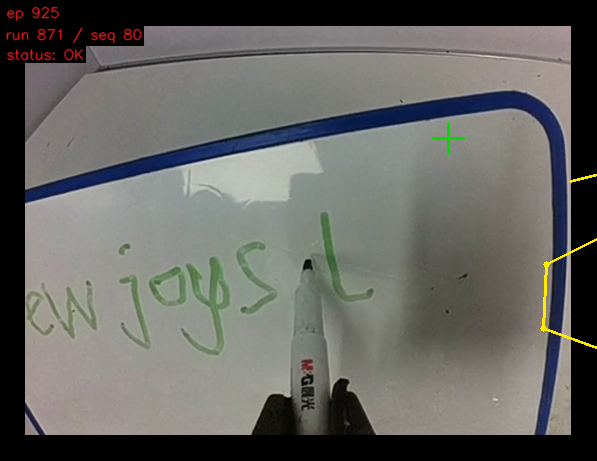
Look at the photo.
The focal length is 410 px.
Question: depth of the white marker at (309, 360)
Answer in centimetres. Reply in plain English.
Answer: Somewhere near 9.7 centimetres.

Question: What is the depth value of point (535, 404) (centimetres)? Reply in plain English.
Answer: About 14.4 centimetres.

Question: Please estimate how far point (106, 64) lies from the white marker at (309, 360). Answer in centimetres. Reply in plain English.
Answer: About 87.1 centimetres.

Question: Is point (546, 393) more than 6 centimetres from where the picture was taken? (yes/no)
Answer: yes

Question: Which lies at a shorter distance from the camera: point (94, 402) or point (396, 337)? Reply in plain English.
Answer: Point (396, 337), it seems.

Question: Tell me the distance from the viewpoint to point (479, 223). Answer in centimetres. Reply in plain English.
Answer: 12.7 centimetres or so.

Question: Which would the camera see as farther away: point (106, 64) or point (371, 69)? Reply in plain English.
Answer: Farther: point (106, 64)

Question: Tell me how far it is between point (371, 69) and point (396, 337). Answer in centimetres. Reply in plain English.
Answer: Roughly 39.6 centimetres.

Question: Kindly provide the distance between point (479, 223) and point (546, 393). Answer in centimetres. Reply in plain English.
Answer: Close to 8.6 centimetres.

